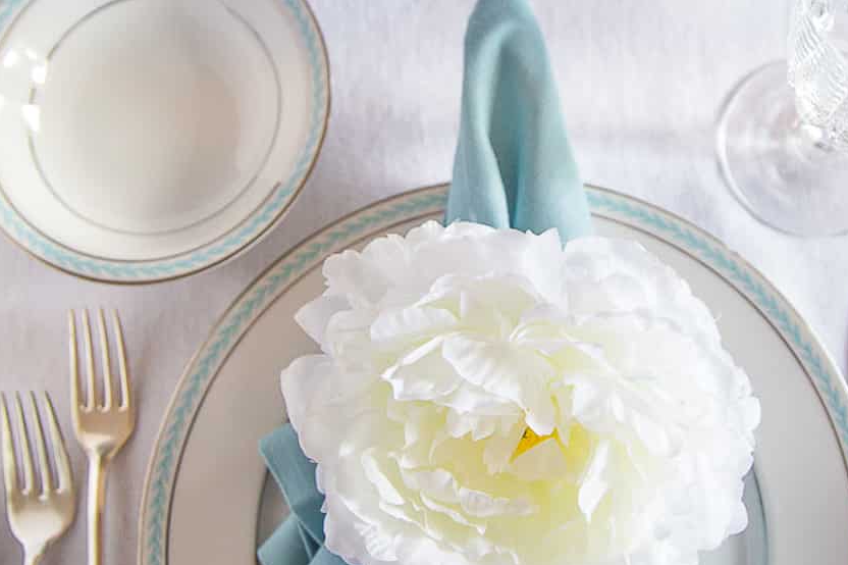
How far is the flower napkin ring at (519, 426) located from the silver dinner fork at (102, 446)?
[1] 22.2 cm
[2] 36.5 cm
1

